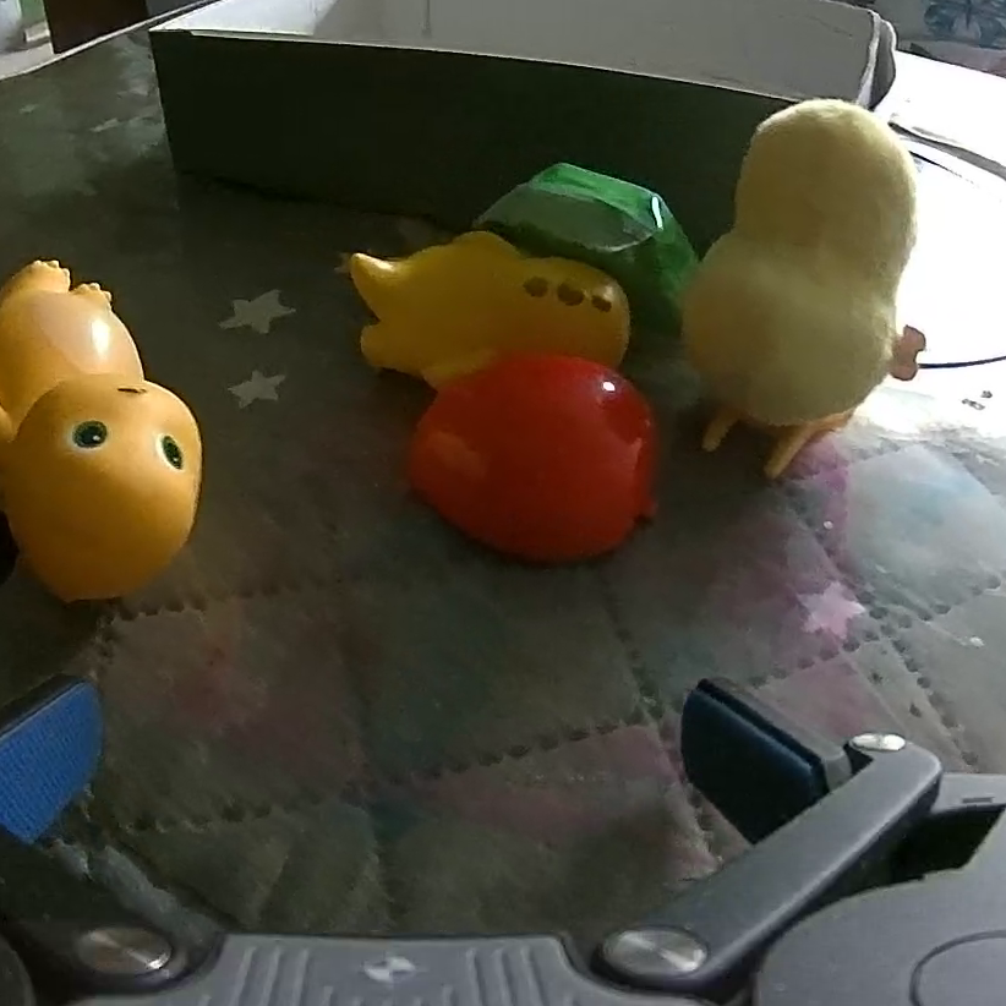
1. Calculate the distance from the box at (386, 78) to the red ball at (535, 454). (Unit: inches) Digits only.
6.8
2. What width must the gripper clear to close on the red ball in inches? Digits only.
2.2
3. need distance the yellow toy at (474, 300) to the orange toy at (93, 454)
(Unit: inches) Digits only.
4.1
